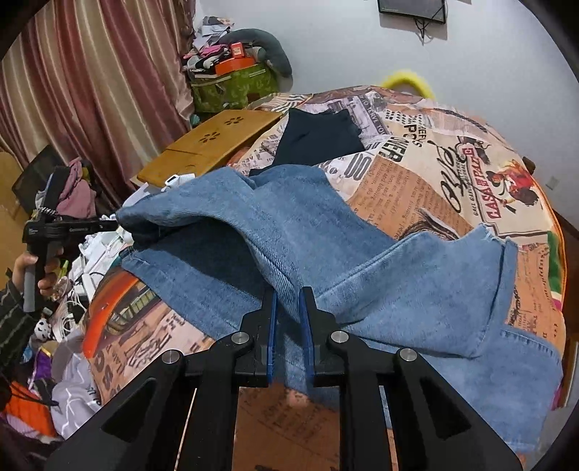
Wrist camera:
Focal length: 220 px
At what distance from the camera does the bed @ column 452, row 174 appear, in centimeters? Approximately 34.8 centimeters.
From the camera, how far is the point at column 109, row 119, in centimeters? Approximately 99.0 centimeters.
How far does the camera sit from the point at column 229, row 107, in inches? Approximately 55.3 inches.
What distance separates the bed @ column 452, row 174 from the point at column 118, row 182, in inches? Approximately 70.7 inches.
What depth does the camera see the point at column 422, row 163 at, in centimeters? Approximately 33.6 centimeters.
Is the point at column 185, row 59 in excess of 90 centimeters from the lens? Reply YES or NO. YES.
